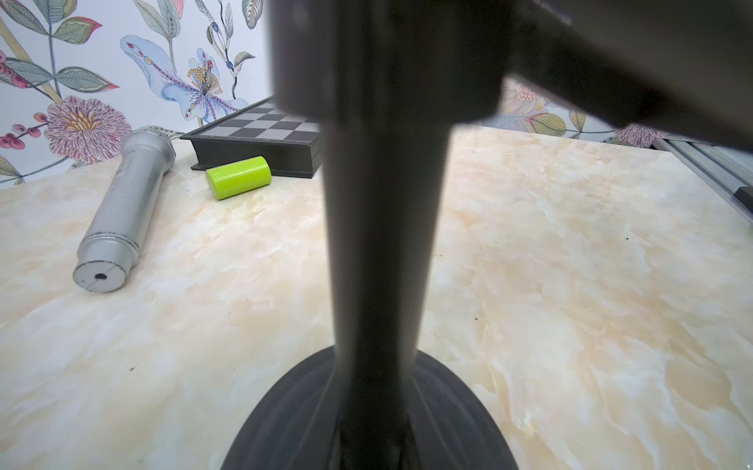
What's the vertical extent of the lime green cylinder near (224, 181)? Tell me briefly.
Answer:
It's 0.029 m tall.
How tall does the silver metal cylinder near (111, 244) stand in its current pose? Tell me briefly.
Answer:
Its top is 0.042 m up.
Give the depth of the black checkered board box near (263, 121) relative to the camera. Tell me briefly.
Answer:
0.376 m from the camera.
